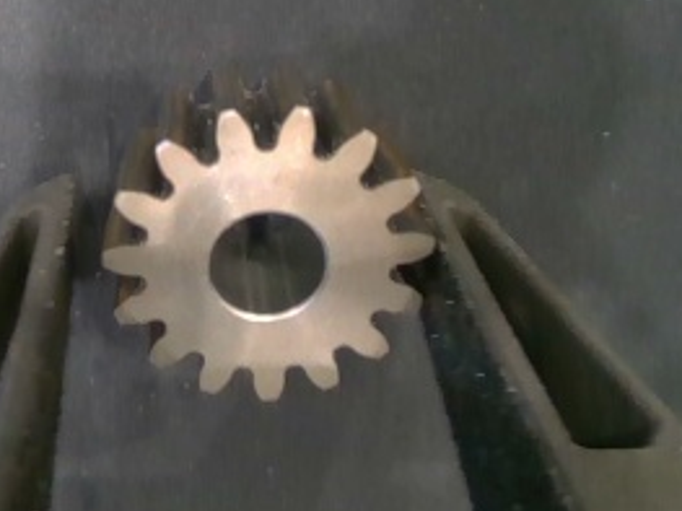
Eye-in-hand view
- How far does the camera sit from the point at (436, 40) (cm)? Leave out the unit.
= 12.4
- Say whether the point at (608, 338) sits closer to the lens than the point at (636, 416) does. Return a boolean.
= false
- What depth does the camera see the point at (309, 19) at (cm)? Leave out the unit.
= 11.9
- Camera distance of the point at (665, 29) (cm)? Leave out the unit.
= 12.9
- Check whether the distance from the camera to the point at (649, 50) is below 20 centimetres. Return a boolean.
= true
- What's the camera depth reading for the point at (164, 405) (cm)? Leave out the unit.
= 14.6
